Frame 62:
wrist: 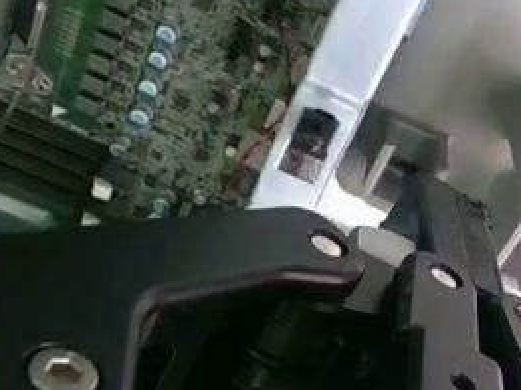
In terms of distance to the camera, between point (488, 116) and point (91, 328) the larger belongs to point (488, 116).
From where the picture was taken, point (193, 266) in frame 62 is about 10 cm away.
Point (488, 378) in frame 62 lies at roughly 9 cm from the camera.
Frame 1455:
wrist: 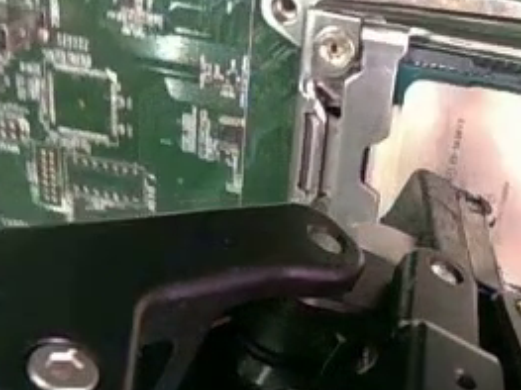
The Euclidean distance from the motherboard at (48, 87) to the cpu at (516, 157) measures 11 cm.
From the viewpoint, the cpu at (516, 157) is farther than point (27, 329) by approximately 8 cm.
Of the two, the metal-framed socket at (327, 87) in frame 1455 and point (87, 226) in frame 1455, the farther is the metal-framed socket at (327, 87) in frame 1455.
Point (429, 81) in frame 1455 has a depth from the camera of 16 cm.
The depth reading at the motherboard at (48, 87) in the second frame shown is 19 cm.
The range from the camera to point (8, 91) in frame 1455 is 20 cm.
